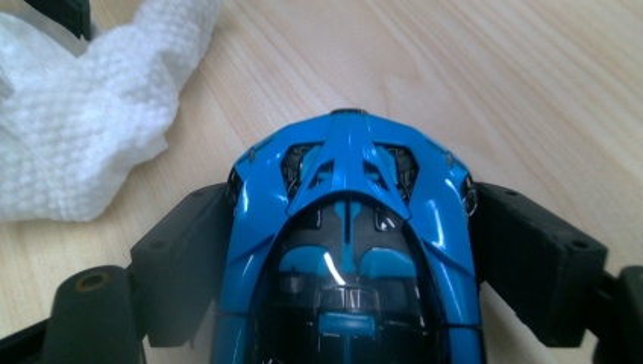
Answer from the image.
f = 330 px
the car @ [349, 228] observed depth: 0.085 m
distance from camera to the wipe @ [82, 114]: 0.102 m
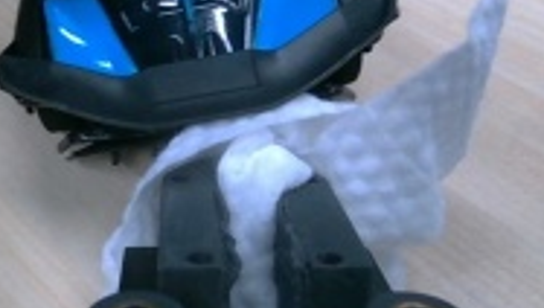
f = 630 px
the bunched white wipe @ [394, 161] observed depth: 0.092 m
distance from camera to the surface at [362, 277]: 0.070 m
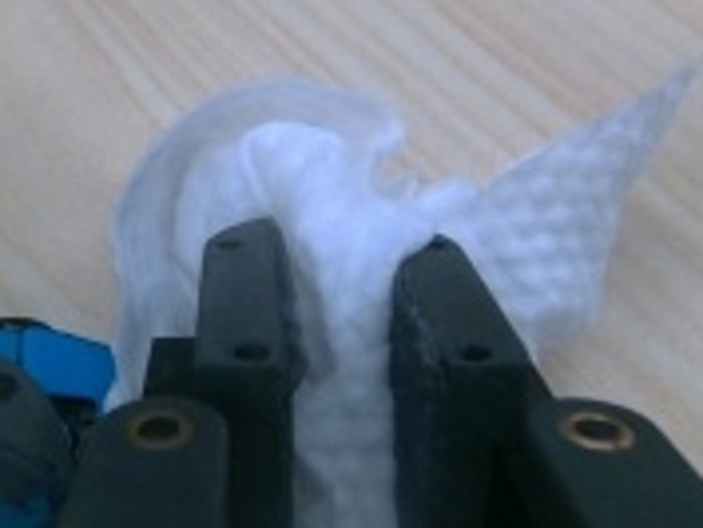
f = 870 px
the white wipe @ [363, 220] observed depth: 0.086 m
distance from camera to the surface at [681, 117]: 0.149 m
